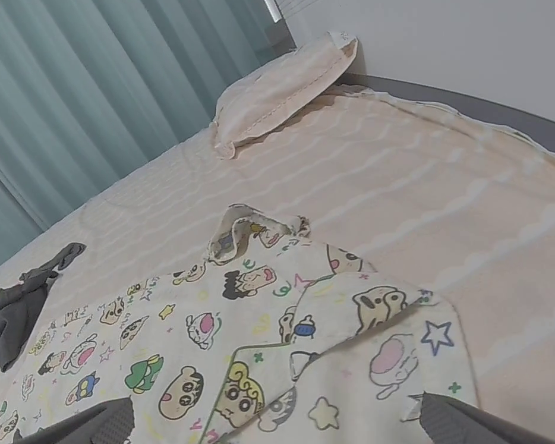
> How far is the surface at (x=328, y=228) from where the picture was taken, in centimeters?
I'd say 34.3 cm.
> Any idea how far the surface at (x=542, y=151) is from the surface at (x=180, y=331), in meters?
Around 0.427 m, point to point.
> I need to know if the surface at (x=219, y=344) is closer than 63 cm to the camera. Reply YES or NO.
YES
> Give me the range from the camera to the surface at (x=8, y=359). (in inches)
It's 16.5 in away.
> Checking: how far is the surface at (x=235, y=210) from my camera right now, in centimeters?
Somewhere near 35.9 cm.
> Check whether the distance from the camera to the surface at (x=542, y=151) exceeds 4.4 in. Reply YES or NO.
YES
